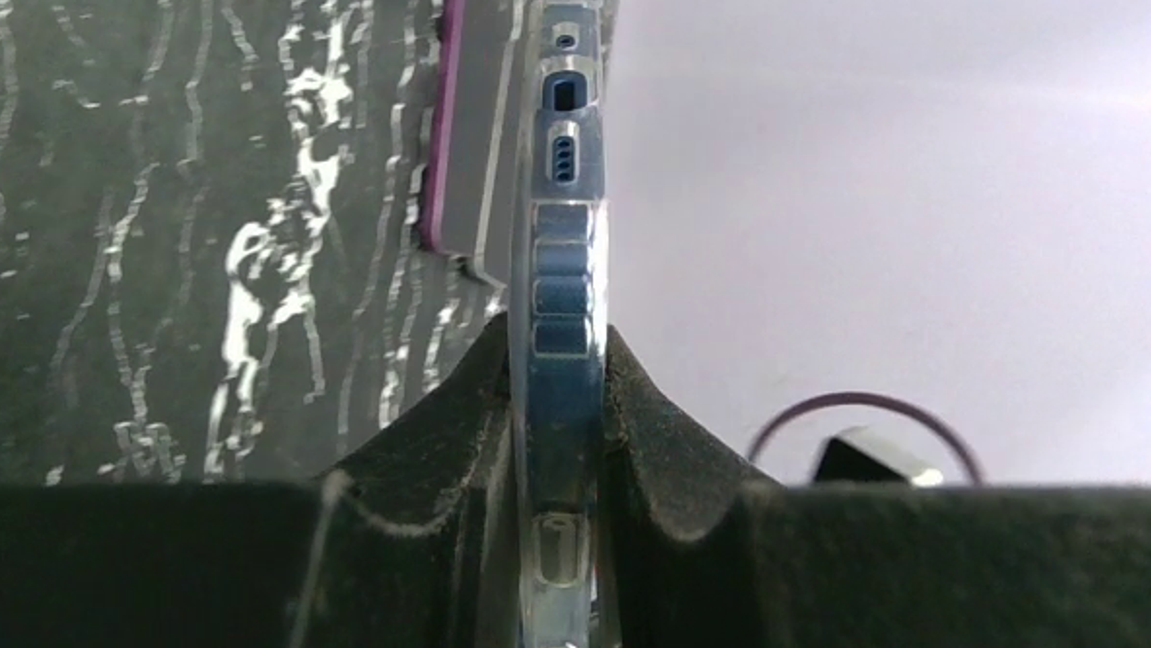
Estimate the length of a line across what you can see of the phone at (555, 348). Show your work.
Real size ~ 1.2 cm
Endpoints: (510, 347), (604, 350)
Size in the image = sqrt((604 - 510)**2 + (350 - 347)**2) = 94 px
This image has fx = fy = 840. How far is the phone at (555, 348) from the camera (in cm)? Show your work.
Depth = focal length * real size / size in the image = 840 * 1.2 / 94 = 10.7 cm
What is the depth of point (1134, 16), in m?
0.765
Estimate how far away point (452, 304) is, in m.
0.477
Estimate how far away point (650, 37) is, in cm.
86.2
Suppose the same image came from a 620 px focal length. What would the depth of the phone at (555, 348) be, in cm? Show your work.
Depth = focal length * real size / size in the image = 620 * 1.2 / 94 = 7.9 cm
